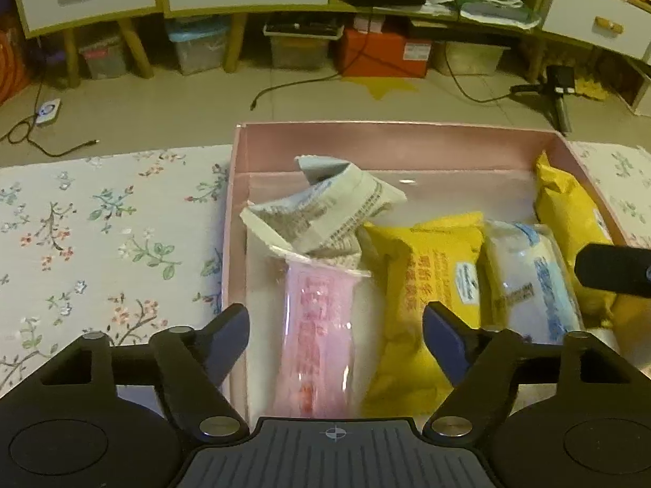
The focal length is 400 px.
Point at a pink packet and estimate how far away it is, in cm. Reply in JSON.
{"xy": [317, 357], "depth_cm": 16.9}
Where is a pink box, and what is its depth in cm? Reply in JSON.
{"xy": [452, 168], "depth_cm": 30.3}
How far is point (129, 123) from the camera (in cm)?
79.7
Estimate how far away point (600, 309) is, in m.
0.20
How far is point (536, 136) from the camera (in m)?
0.29
